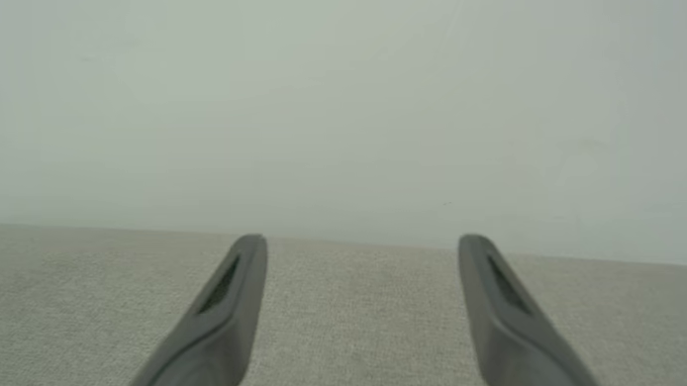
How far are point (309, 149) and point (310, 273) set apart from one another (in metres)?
0.252

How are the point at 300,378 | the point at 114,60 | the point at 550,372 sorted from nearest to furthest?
the point at 550,372 < the point at 300,378 < the point at 114,60

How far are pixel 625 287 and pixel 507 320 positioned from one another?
383 mm

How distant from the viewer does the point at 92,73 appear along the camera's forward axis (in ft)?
2.179

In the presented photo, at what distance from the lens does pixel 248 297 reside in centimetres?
9.3

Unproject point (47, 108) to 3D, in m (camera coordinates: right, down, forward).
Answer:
(-0.420, -0.120, 0.698)

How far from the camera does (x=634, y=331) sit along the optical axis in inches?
13.17

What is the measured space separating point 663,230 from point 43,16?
33.17 inches

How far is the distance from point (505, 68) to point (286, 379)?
1.419 ft

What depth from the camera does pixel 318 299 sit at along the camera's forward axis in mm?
379

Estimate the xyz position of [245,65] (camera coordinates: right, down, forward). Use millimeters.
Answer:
(-121, -158, 618)

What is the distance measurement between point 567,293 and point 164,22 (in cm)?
55.4

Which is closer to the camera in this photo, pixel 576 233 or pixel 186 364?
pixel 186 364

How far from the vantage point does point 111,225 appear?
29.33 inches

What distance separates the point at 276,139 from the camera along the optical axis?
2.108 ft

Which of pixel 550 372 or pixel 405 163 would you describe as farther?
pixel 405 163

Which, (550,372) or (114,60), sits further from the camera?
(114,60)

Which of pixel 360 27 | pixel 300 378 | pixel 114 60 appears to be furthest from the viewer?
pixel 114 60

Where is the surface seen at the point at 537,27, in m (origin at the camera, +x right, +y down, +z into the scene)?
(0.214, -0.183, 0.539)

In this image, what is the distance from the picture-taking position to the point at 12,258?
46.2 cm

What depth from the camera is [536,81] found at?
0.559 meters

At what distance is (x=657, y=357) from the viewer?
0.305 metres

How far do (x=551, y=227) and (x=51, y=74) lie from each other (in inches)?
27.61
